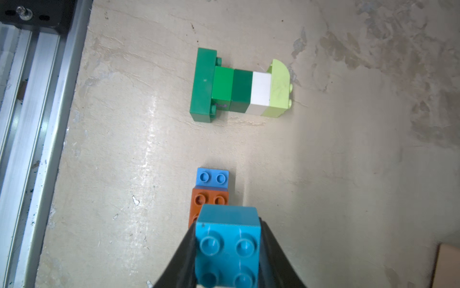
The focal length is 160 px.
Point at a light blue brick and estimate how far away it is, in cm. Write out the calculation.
Pixel: (227, 230)
Opposite edges: (197, 245), (259, 248)
Size in the image = sqrt((259 - 197)**2 + (248 - 245)**2) = 62 px
Actual size ~ 2.9 cm
Depth = focal length * actual size / size in the image = 160 * 2.9 / 62 = 7.5 cm
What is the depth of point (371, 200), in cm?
18.9
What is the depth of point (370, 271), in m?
0.180
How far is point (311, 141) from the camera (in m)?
0.192
